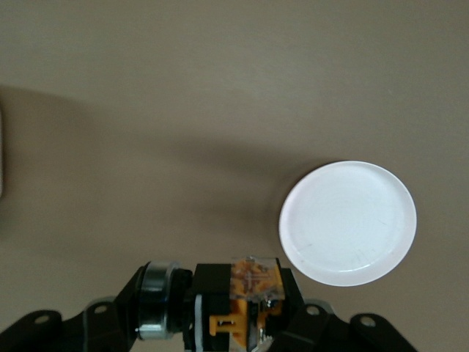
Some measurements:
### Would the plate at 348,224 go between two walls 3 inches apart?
nope

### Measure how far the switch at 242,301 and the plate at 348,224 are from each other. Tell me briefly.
~13.0 inches

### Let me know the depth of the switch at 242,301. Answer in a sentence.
I'd estimate 4.6 inches.

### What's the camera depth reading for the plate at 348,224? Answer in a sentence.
The depth is 16.0 inches.

